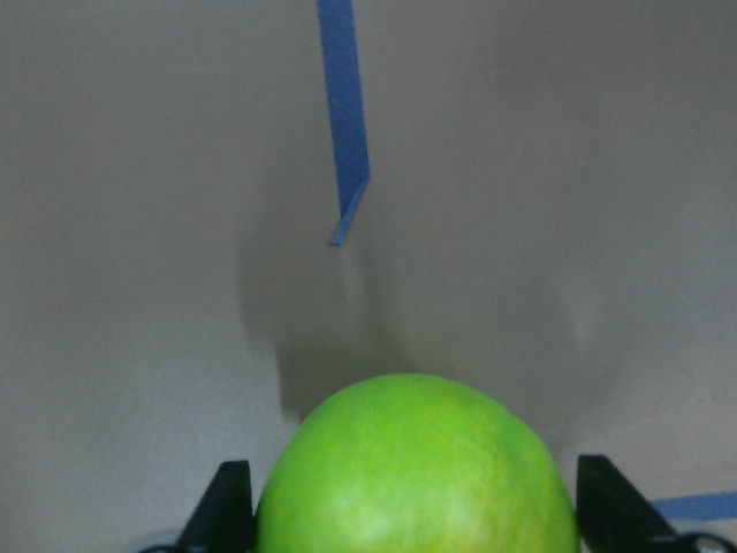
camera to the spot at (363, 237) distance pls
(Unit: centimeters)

16.1 centimeters

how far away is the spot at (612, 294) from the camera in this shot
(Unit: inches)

6.4 inches

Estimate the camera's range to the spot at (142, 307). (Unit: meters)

0.164 meters

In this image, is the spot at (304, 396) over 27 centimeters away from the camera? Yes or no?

no

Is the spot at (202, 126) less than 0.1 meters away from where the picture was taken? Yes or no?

no

